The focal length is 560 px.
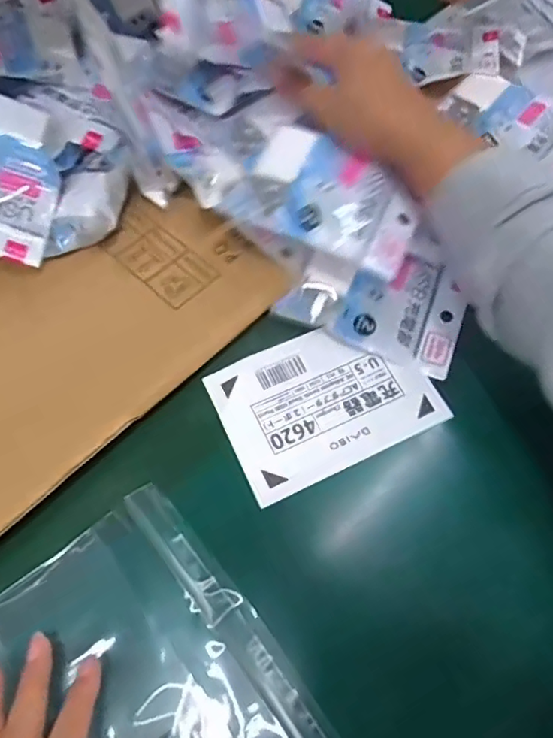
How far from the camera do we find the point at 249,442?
15.01 inches

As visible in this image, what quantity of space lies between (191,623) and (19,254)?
0.29m

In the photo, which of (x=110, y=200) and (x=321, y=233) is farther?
(x=110, y=200)

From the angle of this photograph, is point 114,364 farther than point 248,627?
Yes

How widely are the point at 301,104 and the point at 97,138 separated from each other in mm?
173

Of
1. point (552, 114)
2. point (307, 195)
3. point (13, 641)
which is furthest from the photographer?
point (552, 114)

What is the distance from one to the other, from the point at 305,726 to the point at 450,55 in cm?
54.8

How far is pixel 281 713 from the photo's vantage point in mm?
306

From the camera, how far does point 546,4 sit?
1.895 ft

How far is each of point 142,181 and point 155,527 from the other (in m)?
0.27

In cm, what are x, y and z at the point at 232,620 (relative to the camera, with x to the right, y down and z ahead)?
(-2.6, 14.8, 33.0)

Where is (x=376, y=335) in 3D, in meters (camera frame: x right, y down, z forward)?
(0.072, -0.024, 0.403)

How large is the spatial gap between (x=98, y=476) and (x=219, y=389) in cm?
10.1

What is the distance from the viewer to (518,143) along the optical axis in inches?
18.59

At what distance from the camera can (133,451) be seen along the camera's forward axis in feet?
1.27

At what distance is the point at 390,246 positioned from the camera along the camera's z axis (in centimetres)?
37.4

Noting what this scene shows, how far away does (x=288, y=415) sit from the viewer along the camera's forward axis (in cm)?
39.2

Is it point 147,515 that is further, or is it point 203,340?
point 203,340

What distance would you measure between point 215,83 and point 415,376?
0.946 feet

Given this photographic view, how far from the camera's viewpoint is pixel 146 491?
0.37 meters

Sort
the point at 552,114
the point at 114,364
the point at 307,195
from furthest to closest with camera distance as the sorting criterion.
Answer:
the point at 552,114
the point at 114,364
the point at 307,195

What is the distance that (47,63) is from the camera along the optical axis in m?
0.46

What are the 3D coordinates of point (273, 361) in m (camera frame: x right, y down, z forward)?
(-0.002, -0.006, 0.408)
